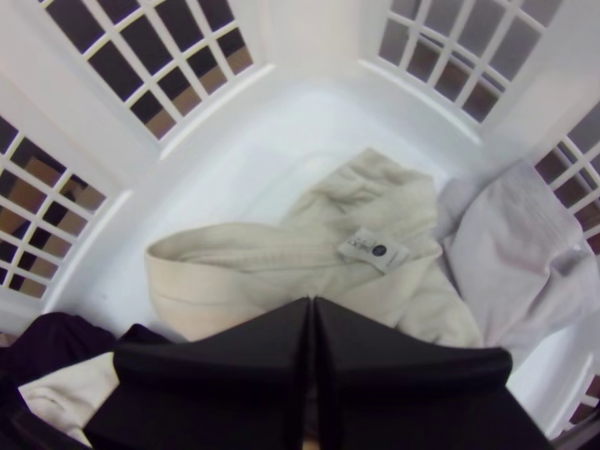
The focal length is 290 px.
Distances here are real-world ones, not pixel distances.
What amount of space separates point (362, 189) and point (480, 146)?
0.268 ft

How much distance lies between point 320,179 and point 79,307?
0.197 meters

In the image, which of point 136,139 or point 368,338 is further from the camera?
point 136,139

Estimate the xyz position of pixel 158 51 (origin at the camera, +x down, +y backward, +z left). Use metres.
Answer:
(-0.093, -0.119, 0.076)

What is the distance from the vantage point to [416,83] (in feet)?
0.507

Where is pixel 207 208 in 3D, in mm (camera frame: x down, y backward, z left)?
(-10, -173, 57)

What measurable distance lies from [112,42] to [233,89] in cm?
8.7

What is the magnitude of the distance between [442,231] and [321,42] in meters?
0.140

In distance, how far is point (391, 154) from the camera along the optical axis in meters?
0.173

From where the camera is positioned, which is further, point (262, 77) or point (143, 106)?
point (262, 77)

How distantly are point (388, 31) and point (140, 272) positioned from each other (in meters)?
0.216

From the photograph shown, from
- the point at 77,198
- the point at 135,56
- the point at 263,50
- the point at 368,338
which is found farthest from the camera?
the point at 263,50

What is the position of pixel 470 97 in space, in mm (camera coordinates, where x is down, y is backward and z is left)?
(-75, -134, -98)

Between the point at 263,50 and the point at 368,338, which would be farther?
the point at 263,50

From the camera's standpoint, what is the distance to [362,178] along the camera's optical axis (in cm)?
14.9

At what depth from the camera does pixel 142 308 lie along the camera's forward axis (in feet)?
0.525

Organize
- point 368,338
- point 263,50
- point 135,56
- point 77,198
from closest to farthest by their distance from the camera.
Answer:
point 368,338, point 135,56, point 77,198, point 263,50

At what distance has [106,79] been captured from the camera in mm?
108

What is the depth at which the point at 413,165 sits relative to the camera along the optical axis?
17.0cm

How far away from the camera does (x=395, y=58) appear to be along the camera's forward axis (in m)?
0.152

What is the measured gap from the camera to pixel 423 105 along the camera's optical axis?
0.157 meters

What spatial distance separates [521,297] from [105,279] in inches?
10.18

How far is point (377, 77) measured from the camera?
167 millimetres
